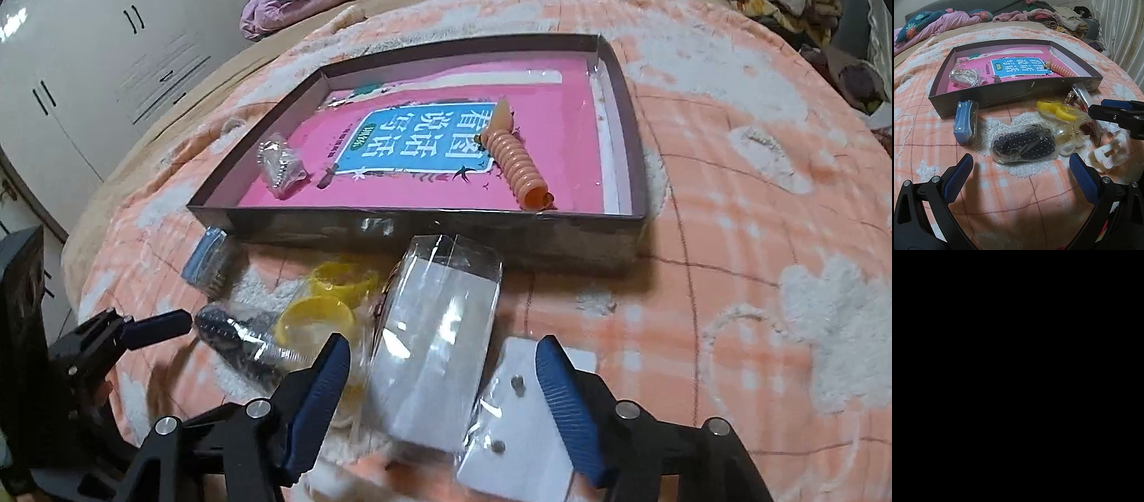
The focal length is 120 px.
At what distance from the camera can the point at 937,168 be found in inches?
4.25

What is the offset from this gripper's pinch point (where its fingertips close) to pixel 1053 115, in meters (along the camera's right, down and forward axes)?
(0.043, -0.044, 0.016)

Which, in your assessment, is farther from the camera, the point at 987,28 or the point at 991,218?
the point at 987,28

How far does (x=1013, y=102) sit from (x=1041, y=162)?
9.1 cm

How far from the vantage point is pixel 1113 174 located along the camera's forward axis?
0.118 meters

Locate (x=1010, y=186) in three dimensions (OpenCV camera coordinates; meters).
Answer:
(-0.009, 0.063, 0.110)

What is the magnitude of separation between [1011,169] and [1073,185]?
73mm

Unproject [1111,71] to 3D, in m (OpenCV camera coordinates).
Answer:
(0.345, -0.199, 0.307)

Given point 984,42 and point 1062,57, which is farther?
point 1062,57

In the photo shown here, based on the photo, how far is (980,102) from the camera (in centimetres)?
14.9

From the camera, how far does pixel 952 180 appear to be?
0.069 meters

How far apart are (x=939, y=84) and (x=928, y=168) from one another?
0.411 ft

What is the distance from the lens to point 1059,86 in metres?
0.168

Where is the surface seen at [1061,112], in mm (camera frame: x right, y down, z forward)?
(50, -14, 135)

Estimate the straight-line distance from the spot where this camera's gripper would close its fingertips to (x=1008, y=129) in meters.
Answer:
0.035

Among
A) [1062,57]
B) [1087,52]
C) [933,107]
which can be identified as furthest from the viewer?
[1087,52]

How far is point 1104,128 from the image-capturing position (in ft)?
0.438

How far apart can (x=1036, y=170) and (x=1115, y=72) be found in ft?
1.552

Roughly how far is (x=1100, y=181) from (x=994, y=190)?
0.320 ft

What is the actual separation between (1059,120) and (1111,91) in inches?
8.39

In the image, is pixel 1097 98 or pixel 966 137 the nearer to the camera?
pixel 966 137

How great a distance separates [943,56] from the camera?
276 millimetres

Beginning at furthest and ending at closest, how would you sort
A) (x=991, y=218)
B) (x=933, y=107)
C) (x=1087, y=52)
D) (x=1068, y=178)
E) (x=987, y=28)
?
(x=987, y=28) > (x=1087, y=52) > (x=933, y=107) > (x=1068, y=178) > (x=991, y=218)

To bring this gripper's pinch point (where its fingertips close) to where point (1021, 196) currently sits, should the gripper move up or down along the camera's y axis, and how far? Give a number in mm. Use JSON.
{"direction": "down", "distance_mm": 41}

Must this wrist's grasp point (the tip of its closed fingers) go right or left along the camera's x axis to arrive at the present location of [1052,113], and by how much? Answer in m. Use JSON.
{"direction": "right", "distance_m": 0.041}

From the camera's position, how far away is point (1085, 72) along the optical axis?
0.736 feet

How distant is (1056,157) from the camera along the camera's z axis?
0.434ft
